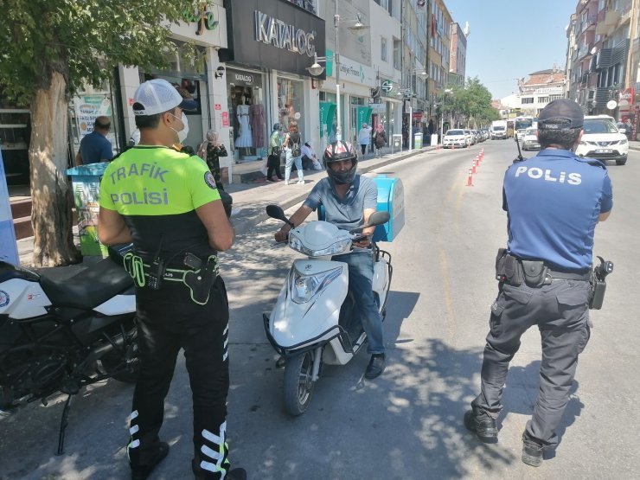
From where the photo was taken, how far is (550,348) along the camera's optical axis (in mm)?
2721

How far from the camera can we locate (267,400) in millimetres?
3490

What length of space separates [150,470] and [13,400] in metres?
0.91

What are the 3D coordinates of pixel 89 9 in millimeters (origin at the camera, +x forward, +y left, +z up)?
(5168, 2421, 2417)

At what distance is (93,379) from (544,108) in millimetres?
3252

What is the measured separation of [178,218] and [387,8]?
35.9 metres

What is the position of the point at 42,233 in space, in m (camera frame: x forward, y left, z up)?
(6.37, 3.59, 0.08)

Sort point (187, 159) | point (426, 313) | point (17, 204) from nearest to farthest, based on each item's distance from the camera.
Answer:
point (187, 159)
point (426, 313)
point (17, 204)

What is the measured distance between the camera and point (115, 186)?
235 cm

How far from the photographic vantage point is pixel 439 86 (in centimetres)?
6575

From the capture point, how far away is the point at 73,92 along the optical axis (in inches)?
254

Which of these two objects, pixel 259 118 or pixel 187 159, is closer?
pixel 187 159

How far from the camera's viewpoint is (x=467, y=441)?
117 inches

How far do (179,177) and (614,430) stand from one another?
9.73 feet

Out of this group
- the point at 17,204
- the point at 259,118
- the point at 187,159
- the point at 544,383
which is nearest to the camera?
the point at 187,159

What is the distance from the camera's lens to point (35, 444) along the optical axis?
3043mm

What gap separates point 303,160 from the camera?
1950cm

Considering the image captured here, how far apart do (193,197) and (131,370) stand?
1.83 meters

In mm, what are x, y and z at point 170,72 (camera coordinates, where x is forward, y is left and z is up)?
(12930, 3921, 4410)

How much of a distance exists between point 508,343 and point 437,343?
154cm

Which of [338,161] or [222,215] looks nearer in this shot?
[222,215]

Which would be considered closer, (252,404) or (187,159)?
(187,159)

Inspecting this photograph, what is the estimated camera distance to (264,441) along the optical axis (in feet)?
9.93
